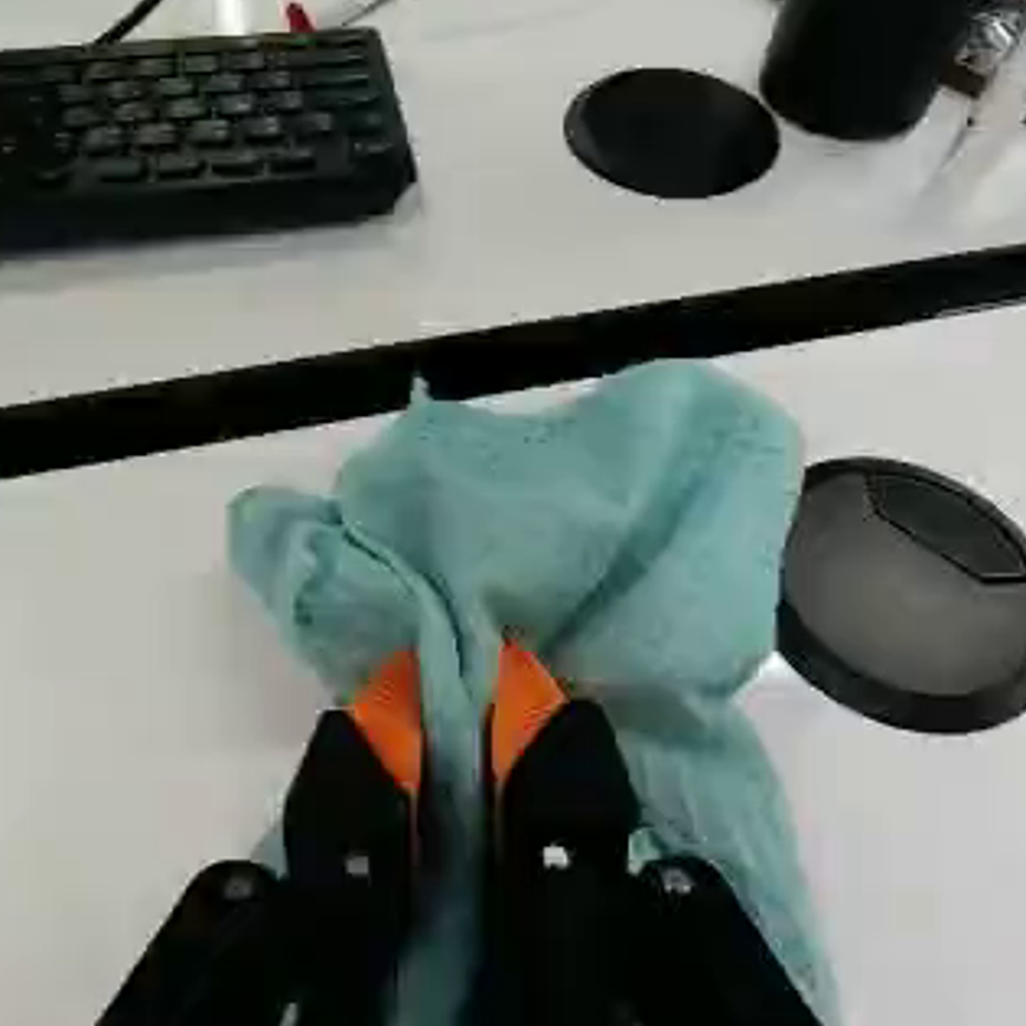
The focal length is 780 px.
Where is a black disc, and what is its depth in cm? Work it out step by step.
Location: (662, 131)
Endpoints: (568, 133), (776, 133)
Apparent size = 776 - 568 = 208 px
Physical size ≈ 8.8 cm
Depth = focal length × physical size / apparent size = 780 × 8.8 / 208 = 33.0 cm
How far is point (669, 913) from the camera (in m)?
0.118
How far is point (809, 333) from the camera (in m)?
0.297
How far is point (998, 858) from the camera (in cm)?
19.2
